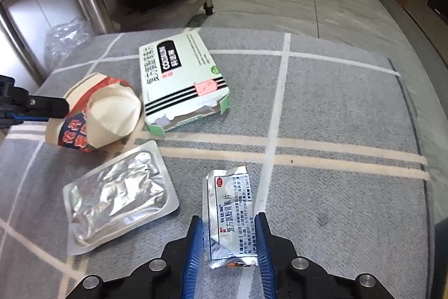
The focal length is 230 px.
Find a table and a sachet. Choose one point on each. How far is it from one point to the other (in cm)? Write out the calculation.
Table: pixel (339, 108), depth ≈ 17.4 cm
Sachet: pixel (230, 213), depth ≈ 11.8 cm
Difference across the image ≈ 12.1 cm
Depth difference = 17.4 − 11.8 = 5.6 cm
Straight-line distance = √(difference across the image² + depth difference²) = √(12.1² + 5.6²) = 13.3 cm
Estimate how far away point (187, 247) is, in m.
0.089
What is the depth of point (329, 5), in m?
0.767
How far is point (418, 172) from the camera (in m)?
0.136
